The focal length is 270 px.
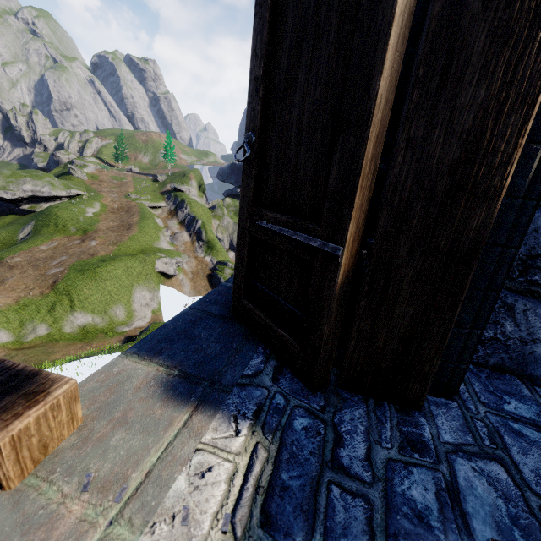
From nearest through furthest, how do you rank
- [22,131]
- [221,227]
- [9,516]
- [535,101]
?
[9,516]
[535,101]
[221,227]
[22,131]

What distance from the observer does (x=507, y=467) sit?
988 millimetres

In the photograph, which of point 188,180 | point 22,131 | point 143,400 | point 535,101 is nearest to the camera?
point 535,101

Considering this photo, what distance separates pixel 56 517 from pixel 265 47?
182 cm

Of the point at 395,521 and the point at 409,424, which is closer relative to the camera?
the point at 395,521

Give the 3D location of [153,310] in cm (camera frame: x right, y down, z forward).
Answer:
(-1580, 542, 3650)

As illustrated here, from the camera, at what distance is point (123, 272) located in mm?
34938

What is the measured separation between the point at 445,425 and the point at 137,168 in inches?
3422

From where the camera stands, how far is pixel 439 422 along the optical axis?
115cm

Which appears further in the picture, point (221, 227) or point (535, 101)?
point (221, 227)

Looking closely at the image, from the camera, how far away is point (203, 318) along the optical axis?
1.69 metres

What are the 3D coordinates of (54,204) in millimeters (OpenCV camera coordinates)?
(-36404, -11185, 45594)

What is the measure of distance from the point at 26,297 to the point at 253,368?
38.7 meters

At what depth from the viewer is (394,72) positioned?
0.83m

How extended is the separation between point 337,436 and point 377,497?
0.21 metres

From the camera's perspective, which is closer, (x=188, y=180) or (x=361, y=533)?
(x=361, y=533)

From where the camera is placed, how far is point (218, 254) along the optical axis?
49062 millimetres

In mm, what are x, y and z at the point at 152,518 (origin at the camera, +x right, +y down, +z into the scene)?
(-313, 658, 718)

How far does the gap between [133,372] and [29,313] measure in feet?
122

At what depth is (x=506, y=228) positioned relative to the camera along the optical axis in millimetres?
1019

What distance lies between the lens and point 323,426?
106 centimetres

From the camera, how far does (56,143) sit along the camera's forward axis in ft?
259

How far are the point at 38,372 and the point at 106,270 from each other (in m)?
38.3
